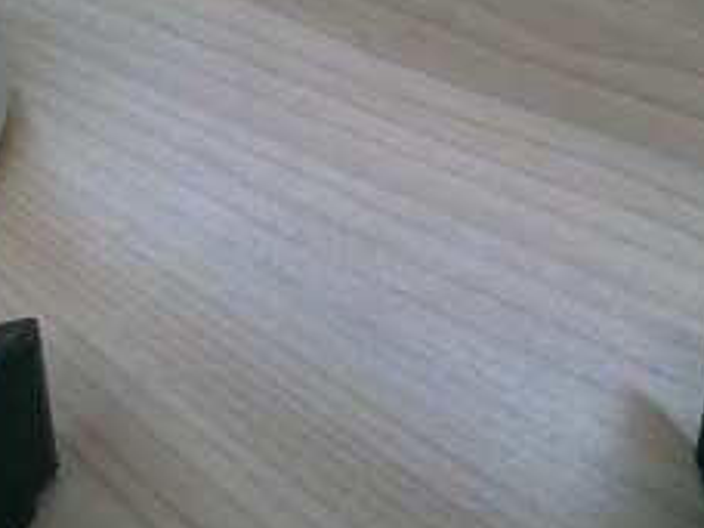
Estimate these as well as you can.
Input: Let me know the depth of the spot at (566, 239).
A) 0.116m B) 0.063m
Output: A
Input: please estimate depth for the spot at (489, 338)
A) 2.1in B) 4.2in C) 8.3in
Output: B
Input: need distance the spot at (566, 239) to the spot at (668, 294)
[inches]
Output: 0.7in.
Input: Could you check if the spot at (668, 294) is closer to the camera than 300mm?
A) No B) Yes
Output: B
